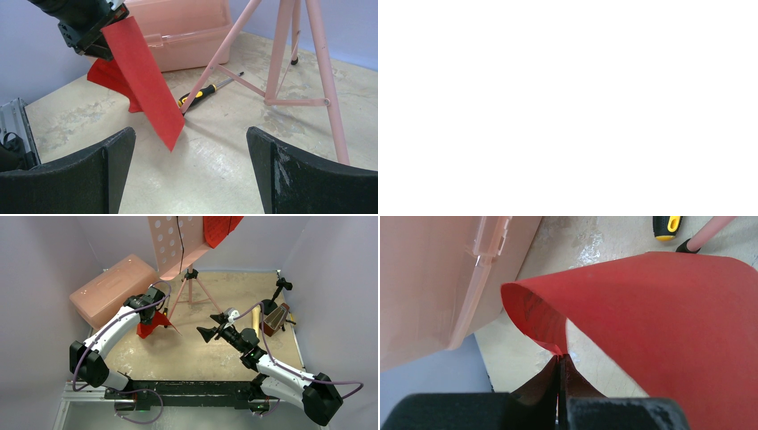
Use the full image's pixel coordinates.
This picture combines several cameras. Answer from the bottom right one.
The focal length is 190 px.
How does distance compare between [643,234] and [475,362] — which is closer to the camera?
[643,234]

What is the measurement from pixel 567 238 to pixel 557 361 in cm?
20.2

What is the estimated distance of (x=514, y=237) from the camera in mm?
230

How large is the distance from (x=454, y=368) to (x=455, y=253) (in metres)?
0.330

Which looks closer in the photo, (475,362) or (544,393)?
(544,393)

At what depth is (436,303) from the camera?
215 millimetres

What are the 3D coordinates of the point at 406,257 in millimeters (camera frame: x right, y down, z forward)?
(-138, -56, 158)

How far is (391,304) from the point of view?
0.571 feet

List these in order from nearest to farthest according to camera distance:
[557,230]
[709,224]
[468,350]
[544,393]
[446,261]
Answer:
[544,393] < [709,224] < [446,261] < [557,230] < [468,350]

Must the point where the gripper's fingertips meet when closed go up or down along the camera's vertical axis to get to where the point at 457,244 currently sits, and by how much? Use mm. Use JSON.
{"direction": "up", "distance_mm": 104}

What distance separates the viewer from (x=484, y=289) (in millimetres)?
239

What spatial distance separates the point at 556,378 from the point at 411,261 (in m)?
0.164

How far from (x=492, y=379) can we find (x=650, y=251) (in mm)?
431

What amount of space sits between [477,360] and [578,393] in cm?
45.5

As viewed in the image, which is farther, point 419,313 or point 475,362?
point 475,362

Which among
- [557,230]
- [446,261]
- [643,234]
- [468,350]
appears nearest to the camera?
[446,261]

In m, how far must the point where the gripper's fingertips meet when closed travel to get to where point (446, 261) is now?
0.154

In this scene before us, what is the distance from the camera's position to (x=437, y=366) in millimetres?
400

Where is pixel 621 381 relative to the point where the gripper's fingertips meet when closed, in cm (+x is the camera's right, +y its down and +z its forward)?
(9.1, 6.8, 16.9)

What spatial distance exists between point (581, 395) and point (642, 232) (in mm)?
225

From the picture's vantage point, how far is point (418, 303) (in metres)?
0.197

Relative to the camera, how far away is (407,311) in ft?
0.627

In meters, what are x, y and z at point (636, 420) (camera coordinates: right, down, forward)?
(0.011, 0.016, 0.032)

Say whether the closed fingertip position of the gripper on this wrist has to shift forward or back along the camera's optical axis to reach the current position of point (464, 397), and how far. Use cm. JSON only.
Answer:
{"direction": "back", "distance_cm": 11.5}

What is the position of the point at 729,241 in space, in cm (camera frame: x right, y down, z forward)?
(16.9, -8.9, 20.4)

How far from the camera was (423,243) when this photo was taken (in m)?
0.161

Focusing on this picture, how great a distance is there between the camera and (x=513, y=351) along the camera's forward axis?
39.7 cm
